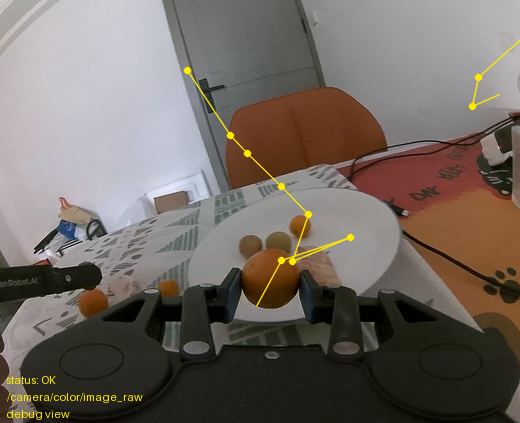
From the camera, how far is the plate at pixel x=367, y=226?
9.5 in
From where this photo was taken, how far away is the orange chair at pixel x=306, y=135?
29.9 in
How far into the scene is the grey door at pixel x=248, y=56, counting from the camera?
57.0 in
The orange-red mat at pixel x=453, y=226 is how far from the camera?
9.2 in
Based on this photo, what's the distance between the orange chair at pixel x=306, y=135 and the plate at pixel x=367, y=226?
22.8 in
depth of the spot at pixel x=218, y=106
61.3 in
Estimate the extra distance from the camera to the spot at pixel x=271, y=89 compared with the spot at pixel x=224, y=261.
50.2 in
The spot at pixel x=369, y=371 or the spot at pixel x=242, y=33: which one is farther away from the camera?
the spot at pixel x=242, y=33
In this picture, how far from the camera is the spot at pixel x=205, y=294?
3.6 in
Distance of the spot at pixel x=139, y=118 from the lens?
60.1 in
